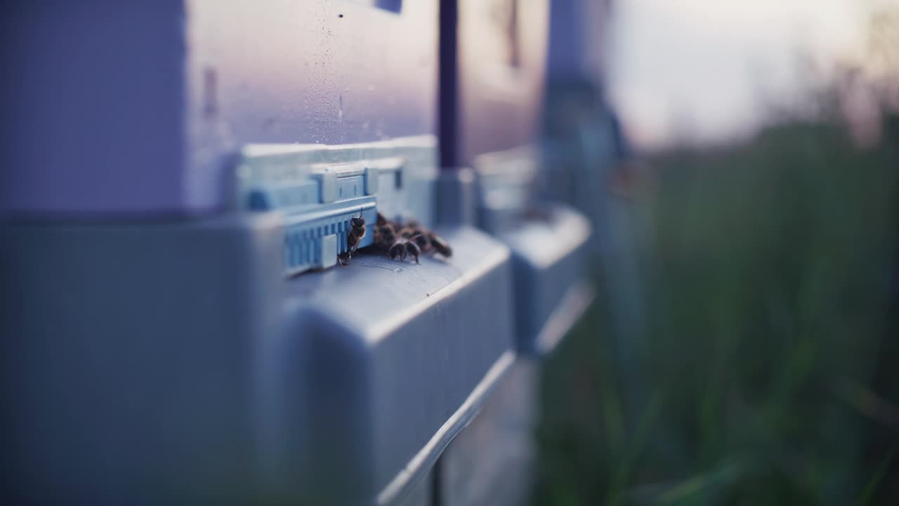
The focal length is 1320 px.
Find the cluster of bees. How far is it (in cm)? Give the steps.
Position in the image: (394, 239)
Edges: (346, 237), (449, 245)
Size in the image = sqrt((449 - 346)**2 + (245 - 237)**2) = 103 px
True size ~ 5.5 cm
Depth = focal length * true size / size in the image = 1320 * 5.5 / 103 = 70.5 cm
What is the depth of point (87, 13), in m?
0.529
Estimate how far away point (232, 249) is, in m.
0.524
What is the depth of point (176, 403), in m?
0.530
